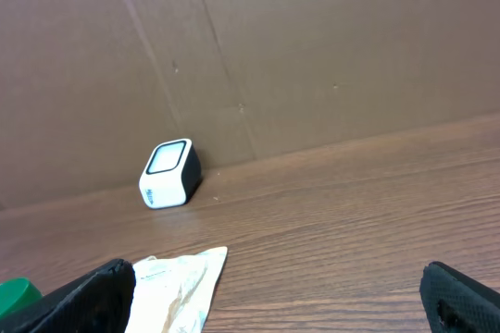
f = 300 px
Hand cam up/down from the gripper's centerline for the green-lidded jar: down
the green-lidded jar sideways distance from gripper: left 10 in
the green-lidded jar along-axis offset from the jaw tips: 6 in
